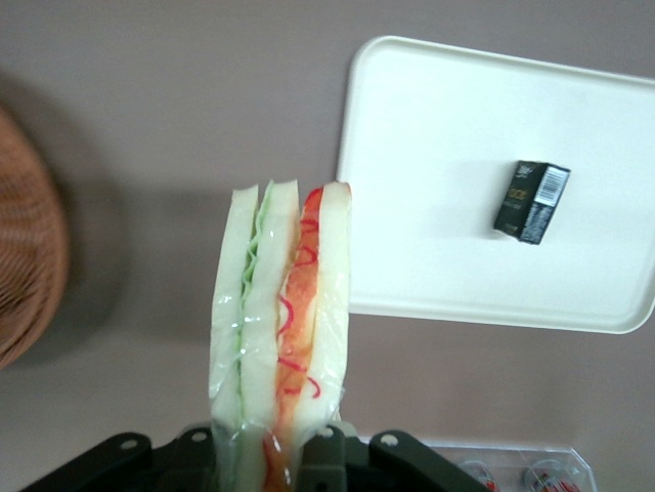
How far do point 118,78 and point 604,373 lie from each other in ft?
2.007

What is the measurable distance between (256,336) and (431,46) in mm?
345

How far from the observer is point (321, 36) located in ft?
1.165

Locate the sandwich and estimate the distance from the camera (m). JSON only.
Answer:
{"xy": [281, 338], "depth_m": 0.118}

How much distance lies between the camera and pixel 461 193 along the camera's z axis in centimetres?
40.1

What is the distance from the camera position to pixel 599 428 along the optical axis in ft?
1.627

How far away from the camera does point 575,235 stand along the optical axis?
424 millimetres

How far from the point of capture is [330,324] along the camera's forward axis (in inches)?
4.80

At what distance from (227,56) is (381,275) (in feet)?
0.834

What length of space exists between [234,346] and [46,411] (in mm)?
433

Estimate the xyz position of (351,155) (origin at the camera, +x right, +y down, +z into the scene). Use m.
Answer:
(0.020, -0.092, 0.382)

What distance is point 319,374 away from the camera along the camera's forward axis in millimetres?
116

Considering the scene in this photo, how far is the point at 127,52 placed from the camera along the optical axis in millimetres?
345

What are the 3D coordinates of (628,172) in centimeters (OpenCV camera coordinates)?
(31.1, -8.2, 41.1)

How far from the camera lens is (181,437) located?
116 mm

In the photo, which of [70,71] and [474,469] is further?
[474,469]

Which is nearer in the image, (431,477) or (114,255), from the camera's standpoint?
(431,477)

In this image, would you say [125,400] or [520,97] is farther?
[125,400]
